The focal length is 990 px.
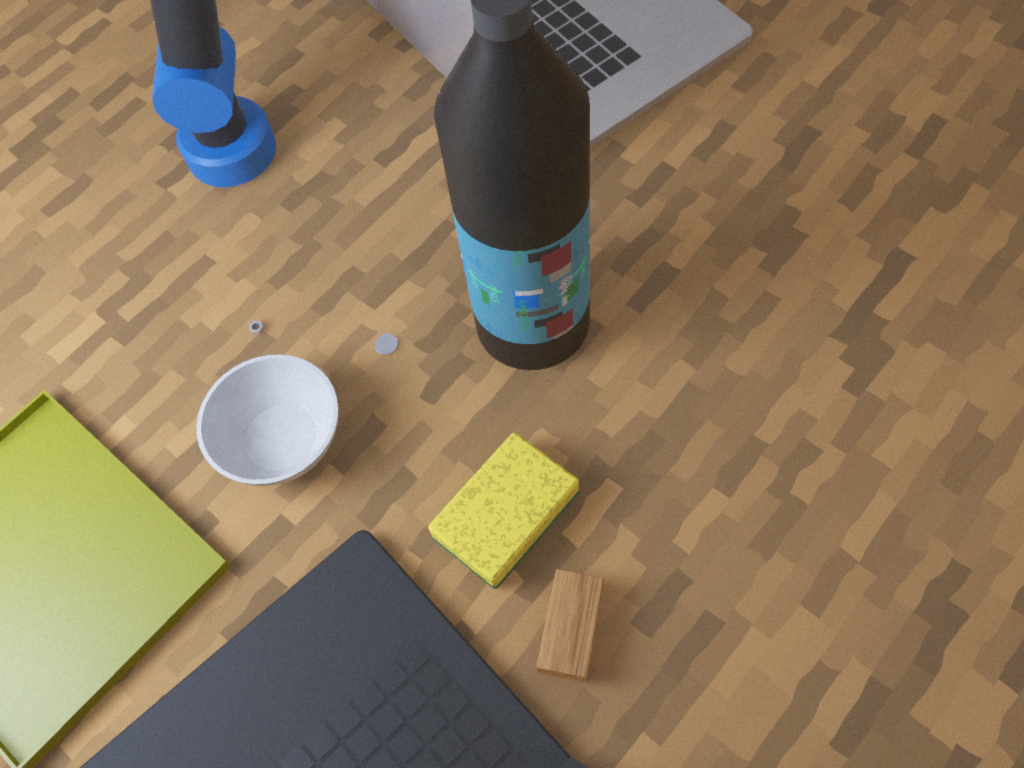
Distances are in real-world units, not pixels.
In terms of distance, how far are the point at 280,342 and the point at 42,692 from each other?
0.293 m

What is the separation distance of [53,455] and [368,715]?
314 mm

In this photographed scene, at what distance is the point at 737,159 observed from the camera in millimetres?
821

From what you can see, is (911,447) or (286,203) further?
(286,203)

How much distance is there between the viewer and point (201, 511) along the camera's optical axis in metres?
0.710

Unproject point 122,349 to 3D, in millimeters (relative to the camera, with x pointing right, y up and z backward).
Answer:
(-305, 27, -777)

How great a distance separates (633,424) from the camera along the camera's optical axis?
71.7cm

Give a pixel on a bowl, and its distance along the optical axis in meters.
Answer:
[268, 420], 0.735 meters

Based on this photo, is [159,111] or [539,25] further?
[539,25]

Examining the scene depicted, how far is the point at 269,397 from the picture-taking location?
2.421 feet

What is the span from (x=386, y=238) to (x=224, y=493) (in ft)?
0.796

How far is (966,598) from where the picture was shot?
2.114 feet

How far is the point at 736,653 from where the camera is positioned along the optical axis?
639 mm

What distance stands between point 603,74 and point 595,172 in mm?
97

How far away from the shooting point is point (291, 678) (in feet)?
2.096

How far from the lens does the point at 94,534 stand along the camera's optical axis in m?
0.704

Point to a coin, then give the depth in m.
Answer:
[386, 344], 0.760 m

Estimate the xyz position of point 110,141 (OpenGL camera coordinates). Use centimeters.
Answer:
(-35.5, 21.5, -87.8)

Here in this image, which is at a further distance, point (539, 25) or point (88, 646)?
point (539, 25)
